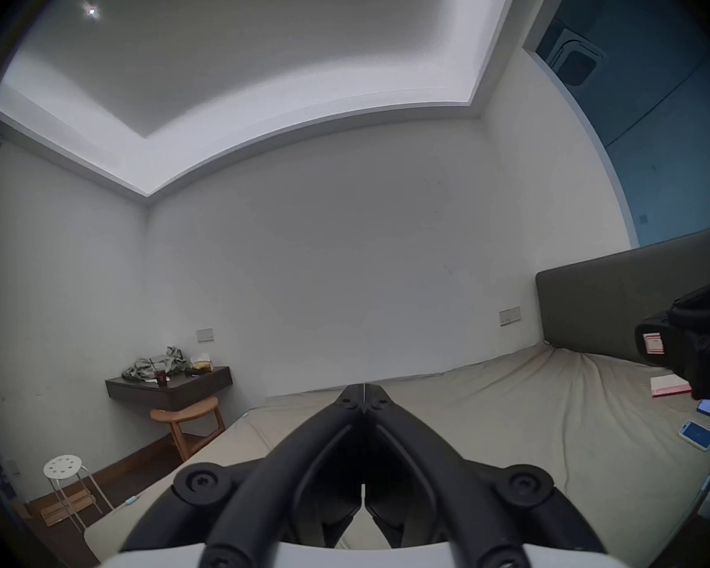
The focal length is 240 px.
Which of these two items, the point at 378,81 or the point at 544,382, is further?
the point at 378,81

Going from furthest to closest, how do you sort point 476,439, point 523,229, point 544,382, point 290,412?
1. point 523,229
2. point 290,412
3. point 544,382
4. point 476,439

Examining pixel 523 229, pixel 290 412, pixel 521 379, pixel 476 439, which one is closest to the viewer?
pixel 476 439

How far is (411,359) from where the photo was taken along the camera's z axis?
1407mm

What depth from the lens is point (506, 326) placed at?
1.362m

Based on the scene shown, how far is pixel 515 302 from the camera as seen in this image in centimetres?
136.8

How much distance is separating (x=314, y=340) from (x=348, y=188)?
105.5 centimetres

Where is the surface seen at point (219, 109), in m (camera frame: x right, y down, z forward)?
(-1.098, -1.393, 1.339)

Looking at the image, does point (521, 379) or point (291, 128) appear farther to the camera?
point (291, 128)

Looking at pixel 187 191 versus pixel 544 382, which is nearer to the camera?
pixel 544 382

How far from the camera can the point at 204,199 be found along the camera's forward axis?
1.665m

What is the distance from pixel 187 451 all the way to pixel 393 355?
4.359 ft

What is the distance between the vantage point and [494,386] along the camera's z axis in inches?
37.30

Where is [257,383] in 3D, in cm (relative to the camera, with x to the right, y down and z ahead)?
(-69.2, 69.7, 148.5)

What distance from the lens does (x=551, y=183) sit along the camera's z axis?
100.8 centimetres

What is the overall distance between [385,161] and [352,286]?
36.78 inches

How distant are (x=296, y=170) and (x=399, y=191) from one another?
2.552 ft

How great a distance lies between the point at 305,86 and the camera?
54.56 inches

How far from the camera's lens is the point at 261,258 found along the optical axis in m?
1.558

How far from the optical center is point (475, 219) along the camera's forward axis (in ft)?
4.735

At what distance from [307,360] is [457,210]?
4.665 ft

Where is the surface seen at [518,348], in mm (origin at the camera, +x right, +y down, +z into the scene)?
(1135, 449, 1338)

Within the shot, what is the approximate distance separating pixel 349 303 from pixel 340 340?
0.796ft
